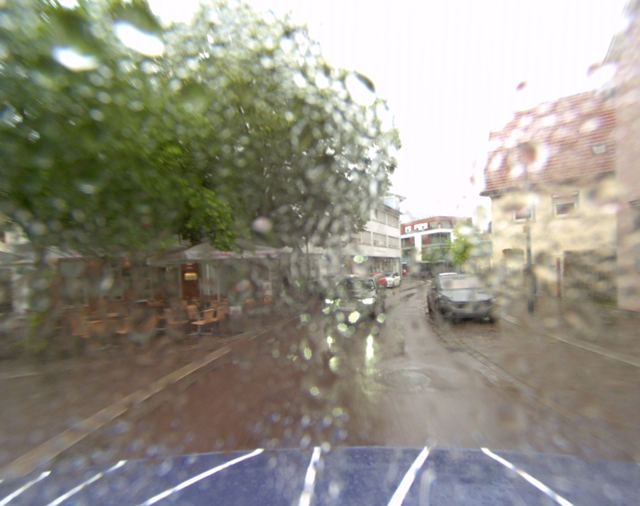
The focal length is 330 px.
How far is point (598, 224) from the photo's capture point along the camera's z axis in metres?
16.4

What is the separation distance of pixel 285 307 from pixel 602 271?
12314mm

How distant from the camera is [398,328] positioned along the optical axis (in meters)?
10.4

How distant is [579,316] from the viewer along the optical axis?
40.3 feet

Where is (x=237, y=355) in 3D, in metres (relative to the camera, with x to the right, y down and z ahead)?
(-1.84, 2.28, 6.99)

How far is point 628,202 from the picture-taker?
29.5 feet

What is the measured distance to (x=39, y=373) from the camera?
236 inches

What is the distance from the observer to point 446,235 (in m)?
73.1

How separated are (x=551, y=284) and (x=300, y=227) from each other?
39.8 ft

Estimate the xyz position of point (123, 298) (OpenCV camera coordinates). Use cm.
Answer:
(-899, 211, 1463)

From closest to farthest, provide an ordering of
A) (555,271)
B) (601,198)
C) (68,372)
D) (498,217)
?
(68,372), (555,271), (601,198), (498,217)

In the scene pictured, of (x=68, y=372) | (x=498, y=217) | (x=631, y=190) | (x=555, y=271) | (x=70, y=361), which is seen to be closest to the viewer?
(x=68, y=372)

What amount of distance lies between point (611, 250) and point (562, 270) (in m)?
5.65

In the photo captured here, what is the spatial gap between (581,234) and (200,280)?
1973cm

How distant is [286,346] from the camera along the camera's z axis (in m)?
7.74

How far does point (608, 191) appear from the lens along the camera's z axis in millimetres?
16204

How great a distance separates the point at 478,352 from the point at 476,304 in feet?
7.97

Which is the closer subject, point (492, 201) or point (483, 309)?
point (483, 309)

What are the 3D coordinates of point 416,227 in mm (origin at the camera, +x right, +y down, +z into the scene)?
(22920, -5801, 78862)

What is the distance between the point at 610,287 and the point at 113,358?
53.1 feet

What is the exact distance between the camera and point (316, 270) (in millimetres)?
26850

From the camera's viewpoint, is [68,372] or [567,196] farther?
[567,196]

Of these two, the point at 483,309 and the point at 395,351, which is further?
the point at 483,309
